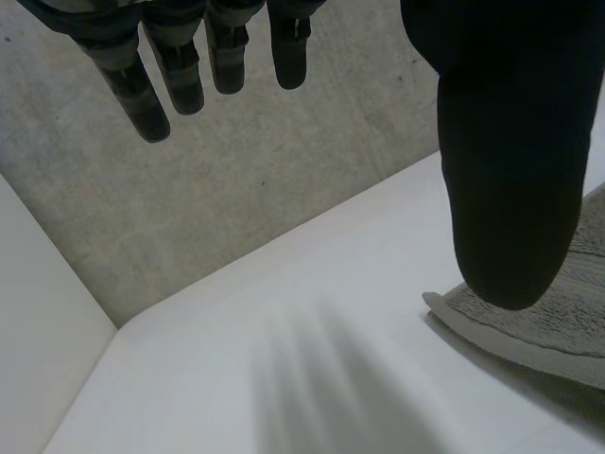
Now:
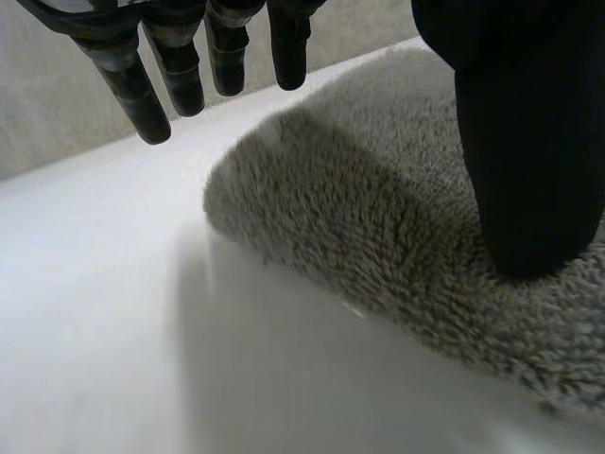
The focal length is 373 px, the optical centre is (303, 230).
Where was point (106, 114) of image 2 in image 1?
[221, 241]
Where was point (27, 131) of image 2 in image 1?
[158, 267]
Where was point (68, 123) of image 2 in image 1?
[190, 254]
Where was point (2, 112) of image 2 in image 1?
[139, 253]
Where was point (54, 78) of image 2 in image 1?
[179, 218]
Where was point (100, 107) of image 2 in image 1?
[217, 235]
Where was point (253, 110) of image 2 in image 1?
[356, 217]
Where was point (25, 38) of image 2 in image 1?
[158, 191]
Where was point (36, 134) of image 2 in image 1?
[165, 268]
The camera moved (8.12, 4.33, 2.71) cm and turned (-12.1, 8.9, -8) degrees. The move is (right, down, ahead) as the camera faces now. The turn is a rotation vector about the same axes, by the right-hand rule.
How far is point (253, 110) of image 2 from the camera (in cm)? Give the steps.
Match in image 1: (356, 217)
Lens distortion: small
Corrected for the turn = (356, 217) rotated by (12.1, -8.9, 8) degrees = (305, 141)
Parallax in x = 305 - 253 = 52 px
Pixels from centre = 305 - 303 = 2 px
Depth = (focal length * move right - pixels from centre * move ahead) / parallax = (373 * 8.12 - 2 * 2.71) / 52 = (3028.76 - 5.42) / 52 = 3023.34 / 52 = 58.1 cm
